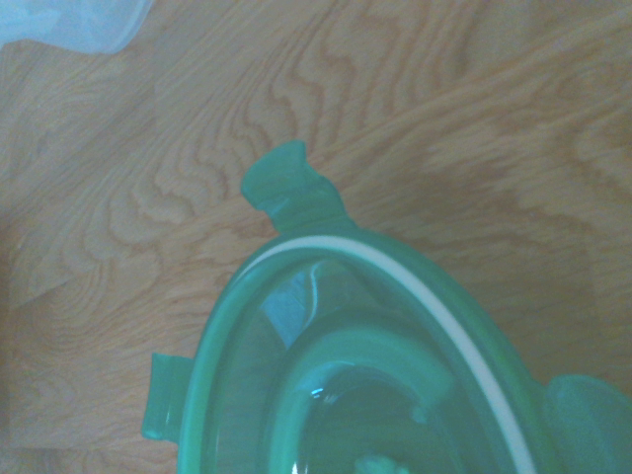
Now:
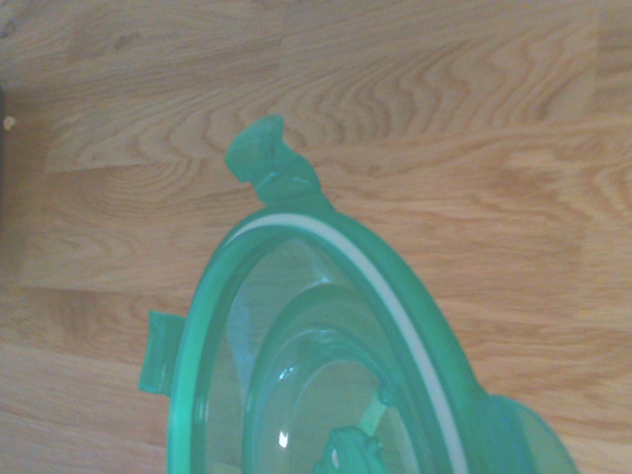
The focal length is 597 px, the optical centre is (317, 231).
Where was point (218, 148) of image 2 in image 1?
[123, 243]
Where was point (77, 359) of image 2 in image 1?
out of view
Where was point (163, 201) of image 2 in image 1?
[89, 324]
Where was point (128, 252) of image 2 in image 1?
[71, 394]
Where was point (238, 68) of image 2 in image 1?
[124, 136]
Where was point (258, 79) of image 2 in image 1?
[141, 142]
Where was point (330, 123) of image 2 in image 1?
[213, 175]
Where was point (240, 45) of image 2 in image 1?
[122, 108]
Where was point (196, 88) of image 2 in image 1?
[96, 174]
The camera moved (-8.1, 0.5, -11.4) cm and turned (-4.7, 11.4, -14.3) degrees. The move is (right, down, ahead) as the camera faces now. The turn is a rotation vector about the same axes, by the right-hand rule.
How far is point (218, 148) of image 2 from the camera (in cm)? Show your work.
Match in image 1: (123, 243)
Lens distortion: small
Corrected for the turn = (123, 243) rotated by (4.7, -11.4, 14.3) degrees = (-10, 124)
Parallax in x = -10 - 218 = -228 px
Pixels from centre = -10 - 317 = -327 px
Depth = (focal length × move right - pixels from centre × move ahead) / parallax = (597 × (-8.1) - (-327) × (-11.4)) / (-228) = (-4835.7 - 3727.8) / (-228) = -8563.5 / (-228) = 37.6 cm
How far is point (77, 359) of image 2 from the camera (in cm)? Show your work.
Match in image 1: out of view, so can't triangulate
Estimated depth ≈ 42.9 cm
